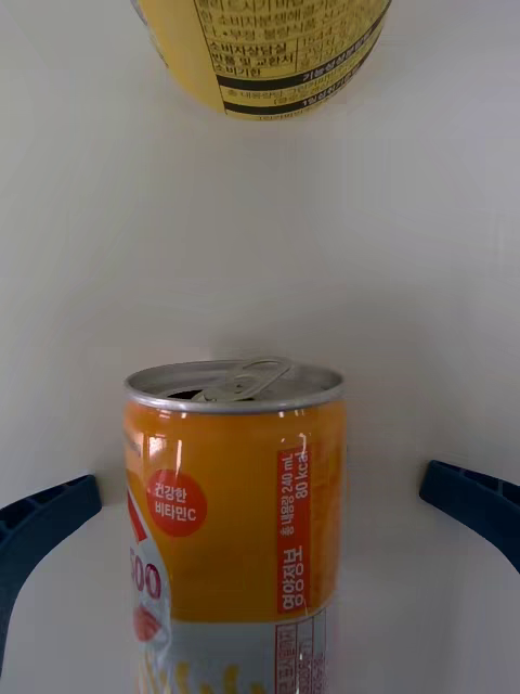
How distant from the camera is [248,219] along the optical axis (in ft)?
0.404

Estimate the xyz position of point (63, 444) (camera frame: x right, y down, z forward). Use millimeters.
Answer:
(-62, 31, 135)

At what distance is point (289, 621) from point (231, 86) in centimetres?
11.7

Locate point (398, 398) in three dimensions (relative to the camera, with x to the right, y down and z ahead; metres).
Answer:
(0.042, 0.015, 0.127)

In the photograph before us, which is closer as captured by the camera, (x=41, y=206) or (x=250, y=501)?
(x=250, y=501)

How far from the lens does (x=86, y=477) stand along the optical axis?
0.425ft

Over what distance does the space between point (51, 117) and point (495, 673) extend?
220mm

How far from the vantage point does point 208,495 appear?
0.080 metres

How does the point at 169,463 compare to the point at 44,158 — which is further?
the point at 44,158

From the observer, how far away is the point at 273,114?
0.367 feet

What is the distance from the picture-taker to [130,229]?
125mm

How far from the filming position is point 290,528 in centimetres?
8.3

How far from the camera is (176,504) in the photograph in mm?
81

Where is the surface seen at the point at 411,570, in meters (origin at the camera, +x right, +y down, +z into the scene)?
(0.048, 0.071, 0.134)

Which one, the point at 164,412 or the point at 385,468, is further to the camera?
the point at 385,468

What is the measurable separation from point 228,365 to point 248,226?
0.136ft

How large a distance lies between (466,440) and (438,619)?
6.0 centimetres

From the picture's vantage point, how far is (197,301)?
0.417ft

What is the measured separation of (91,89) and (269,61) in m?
0.064

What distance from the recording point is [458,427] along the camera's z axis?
127mm

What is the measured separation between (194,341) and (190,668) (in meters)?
0.080
